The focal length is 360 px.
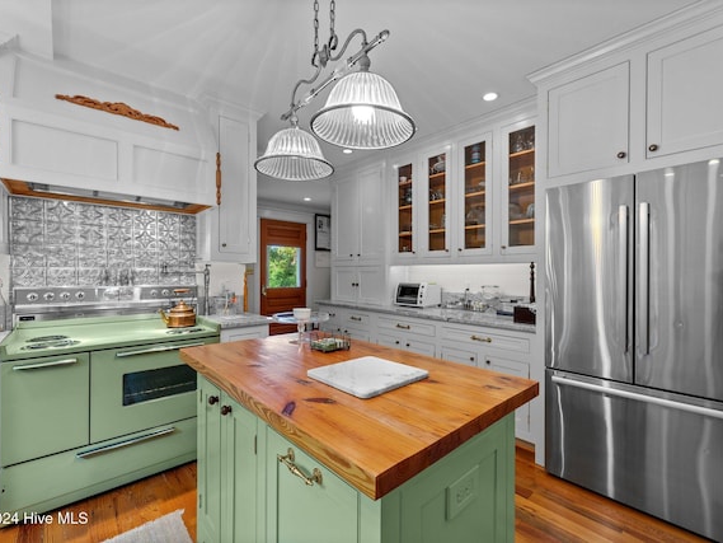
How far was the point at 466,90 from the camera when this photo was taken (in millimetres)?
2621

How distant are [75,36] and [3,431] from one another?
2117mm

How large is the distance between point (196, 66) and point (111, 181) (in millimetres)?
911

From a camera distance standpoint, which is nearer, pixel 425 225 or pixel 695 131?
pixel 695 131

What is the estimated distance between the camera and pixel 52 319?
2473 millimetres

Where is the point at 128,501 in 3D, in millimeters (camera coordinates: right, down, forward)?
(-1310, 1302, 2126)

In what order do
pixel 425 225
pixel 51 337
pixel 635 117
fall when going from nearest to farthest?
pixel 635 117, pixel 51 337, pixel 425 225

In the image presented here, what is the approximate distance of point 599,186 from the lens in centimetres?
201

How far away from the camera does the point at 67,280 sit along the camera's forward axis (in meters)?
2.58

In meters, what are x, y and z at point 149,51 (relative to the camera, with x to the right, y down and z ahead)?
(-1.25, -1.31, 2.23)

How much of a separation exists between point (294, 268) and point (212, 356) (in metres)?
4.99

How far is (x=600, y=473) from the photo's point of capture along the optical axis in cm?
203

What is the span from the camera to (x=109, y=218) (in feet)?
9.05

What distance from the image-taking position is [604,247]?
1.99 meters

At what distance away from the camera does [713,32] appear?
1.69 meters

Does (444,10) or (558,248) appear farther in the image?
(558,248)

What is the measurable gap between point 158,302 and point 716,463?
3.53 m

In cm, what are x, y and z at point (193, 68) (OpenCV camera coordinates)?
(-107, -131, 240)

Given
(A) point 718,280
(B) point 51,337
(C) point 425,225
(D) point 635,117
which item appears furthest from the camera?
(C) point 425,225

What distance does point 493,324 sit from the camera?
2.69m

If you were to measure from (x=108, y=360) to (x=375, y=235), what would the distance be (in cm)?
259

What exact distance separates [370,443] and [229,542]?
101 cm
